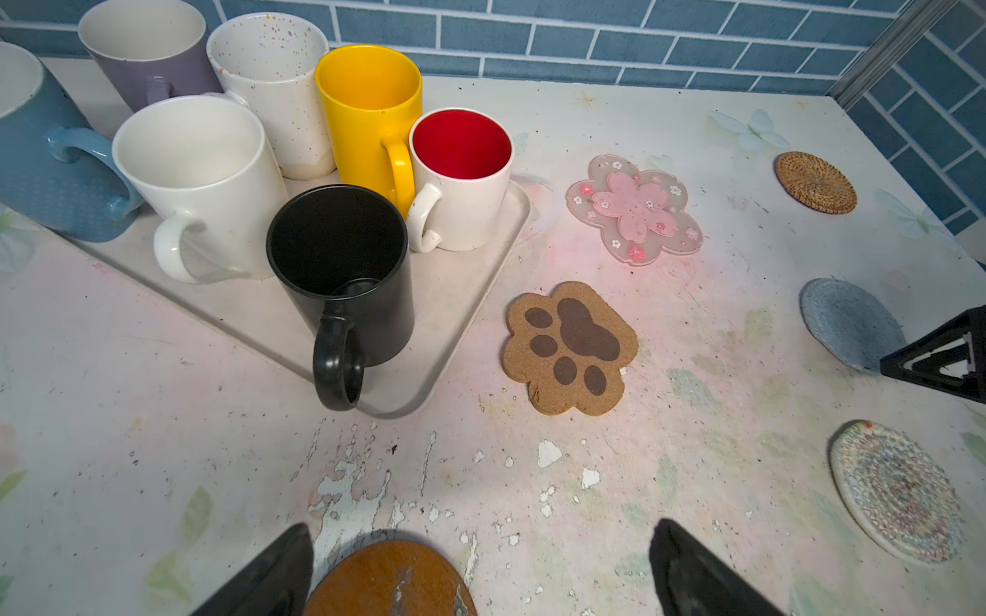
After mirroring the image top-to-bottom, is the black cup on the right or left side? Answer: left
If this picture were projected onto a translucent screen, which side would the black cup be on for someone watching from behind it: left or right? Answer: right
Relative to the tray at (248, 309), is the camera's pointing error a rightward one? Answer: yes
